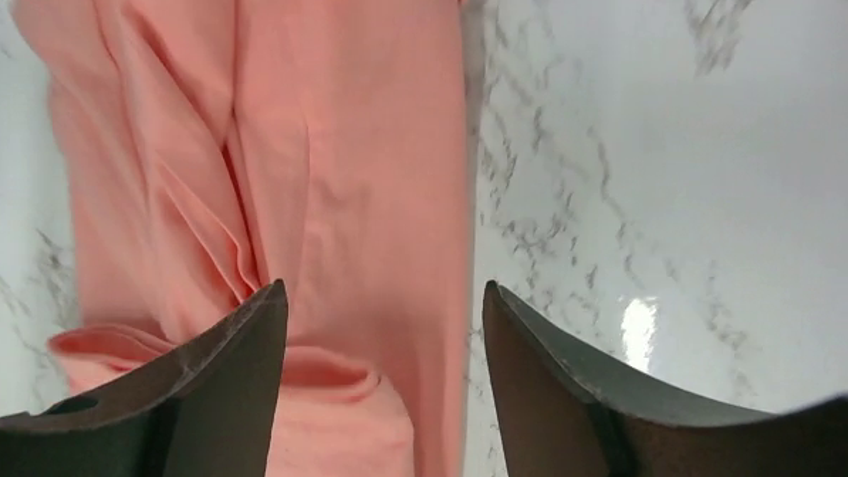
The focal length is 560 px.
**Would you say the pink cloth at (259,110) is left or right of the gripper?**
left

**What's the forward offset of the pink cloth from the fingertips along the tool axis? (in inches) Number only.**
5.1

